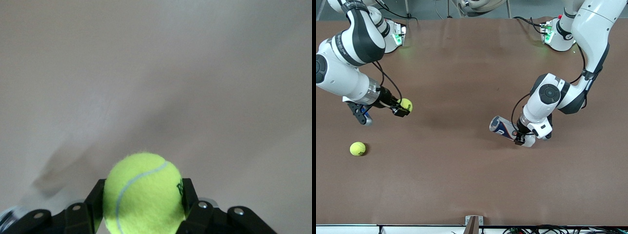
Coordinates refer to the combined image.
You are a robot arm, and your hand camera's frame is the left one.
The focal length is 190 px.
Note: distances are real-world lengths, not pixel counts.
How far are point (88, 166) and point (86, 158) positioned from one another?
0.025 metres

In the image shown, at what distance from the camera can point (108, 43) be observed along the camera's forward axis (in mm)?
375

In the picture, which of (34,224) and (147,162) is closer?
(34,224)

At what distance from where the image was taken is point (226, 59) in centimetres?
35.9

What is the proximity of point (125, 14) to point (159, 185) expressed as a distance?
333 millimetres

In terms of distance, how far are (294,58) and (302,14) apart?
7.1cm

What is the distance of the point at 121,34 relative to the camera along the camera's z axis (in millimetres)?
365

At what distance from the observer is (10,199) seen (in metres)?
0.598

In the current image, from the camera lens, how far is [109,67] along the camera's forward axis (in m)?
0.394

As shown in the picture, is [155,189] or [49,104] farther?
[49,104]

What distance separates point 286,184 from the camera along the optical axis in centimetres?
45.0

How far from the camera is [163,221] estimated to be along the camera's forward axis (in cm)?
12.0

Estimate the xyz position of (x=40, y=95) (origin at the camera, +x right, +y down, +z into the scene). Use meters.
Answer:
(-0.273, -0.053, 0.439)

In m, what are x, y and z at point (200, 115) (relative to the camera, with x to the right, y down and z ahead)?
(0.095, -0.006, 0.409)

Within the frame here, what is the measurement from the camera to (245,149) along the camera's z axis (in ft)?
1.402

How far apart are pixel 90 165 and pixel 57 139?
4.27 inches

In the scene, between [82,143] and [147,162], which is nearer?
[147,162]

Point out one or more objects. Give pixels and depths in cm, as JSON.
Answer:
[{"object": "tennis ball", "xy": [142, 194], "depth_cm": 12.2}]
